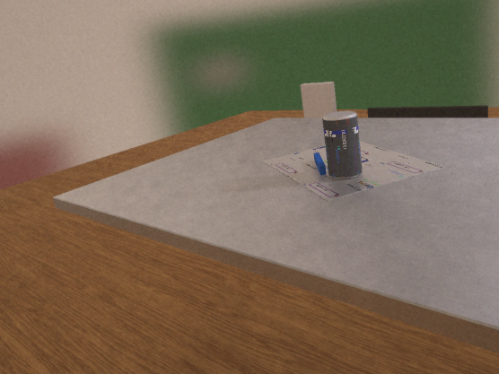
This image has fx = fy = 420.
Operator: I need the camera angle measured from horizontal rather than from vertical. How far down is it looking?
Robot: 19°
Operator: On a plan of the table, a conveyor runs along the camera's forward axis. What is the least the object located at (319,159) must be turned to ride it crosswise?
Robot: 88°
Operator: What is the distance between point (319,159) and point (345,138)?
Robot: 12.7cm
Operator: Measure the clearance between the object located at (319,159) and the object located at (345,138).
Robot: 0.7cm
